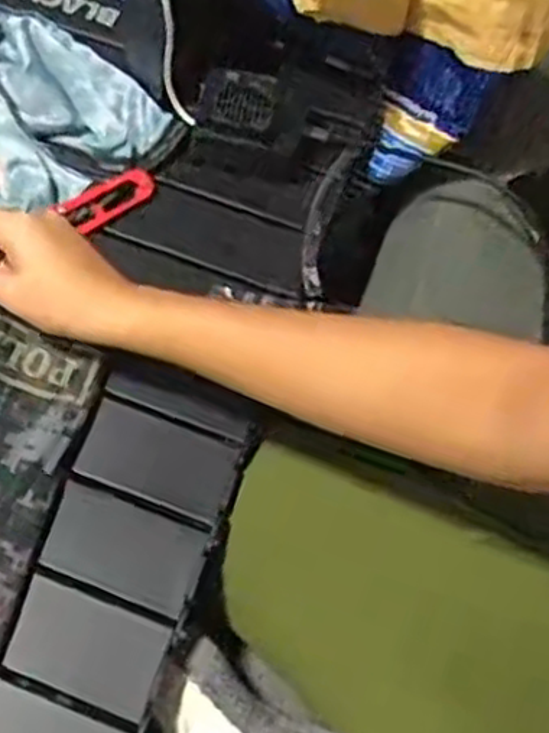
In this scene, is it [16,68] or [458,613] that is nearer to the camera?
[458,613]

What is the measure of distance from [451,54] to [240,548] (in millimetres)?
398

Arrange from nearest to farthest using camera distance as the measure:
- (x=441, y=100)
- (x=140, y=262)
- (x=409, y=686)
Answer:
(x=409, y=686), (x=140, y=262), (x=441, y=100)

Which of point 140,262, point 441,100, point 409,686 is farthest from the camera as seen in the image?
point 441,100

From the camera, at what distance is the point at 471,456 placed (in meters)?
0.432

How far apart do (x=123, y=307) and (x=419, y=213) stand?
0.333 meters

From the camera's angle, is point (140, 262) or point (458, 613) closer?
point (458, 613)

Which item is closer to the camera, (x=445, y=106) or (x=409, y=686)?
(x=409, y=686)

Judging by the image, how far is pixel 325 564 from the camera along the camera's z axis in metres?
0.532

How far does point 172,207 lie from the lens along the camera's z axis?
0.634 m

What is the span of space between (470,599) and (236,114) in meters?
0.358

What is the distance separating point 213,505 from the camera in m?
0.541

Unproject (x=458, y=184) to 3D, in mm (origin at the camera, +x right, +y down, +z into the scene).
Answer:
(140, -142, 719)

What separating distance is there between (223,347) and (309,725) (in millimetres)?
227

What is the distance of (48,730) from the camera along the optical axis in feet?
1.544

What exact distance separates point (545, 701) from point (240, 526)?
7.30 inches

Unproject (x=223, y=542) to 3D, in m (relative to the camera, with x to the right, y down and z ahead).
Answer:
(-0.032, 0.104, 0.533)

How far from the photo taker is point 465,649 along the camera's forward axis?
0.514 m

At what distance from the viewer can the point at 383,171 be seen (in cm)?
71.9

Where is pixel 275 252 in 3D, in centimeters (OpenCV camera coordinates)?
(-0.1, -8.3, 65.3)

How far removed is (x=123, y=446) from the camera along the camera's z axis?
1.792 feet

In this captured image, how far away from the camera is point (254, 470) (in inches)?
21.87

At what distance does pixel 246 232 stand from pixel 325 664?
0.983ft
